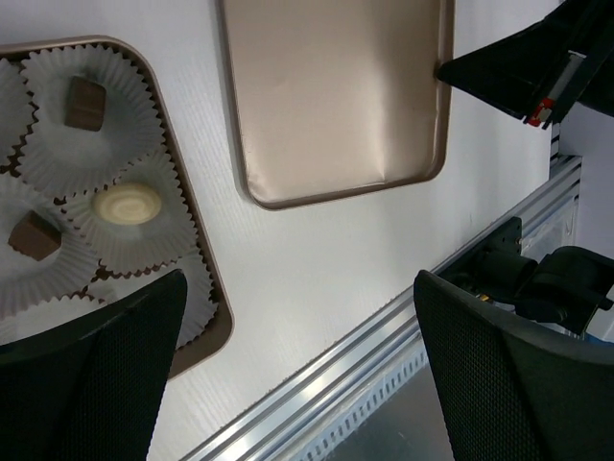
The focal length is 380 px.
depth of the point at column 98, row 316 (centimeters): 10
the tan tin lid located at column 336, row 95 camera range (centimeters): 31
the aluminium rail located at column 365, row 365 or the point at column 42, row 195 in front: point at column 42, row 195
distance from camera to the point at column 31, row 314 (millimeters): 196
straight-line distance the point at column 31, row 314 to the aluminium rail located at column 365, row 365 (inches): 13
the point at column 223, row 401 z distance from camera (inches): 13
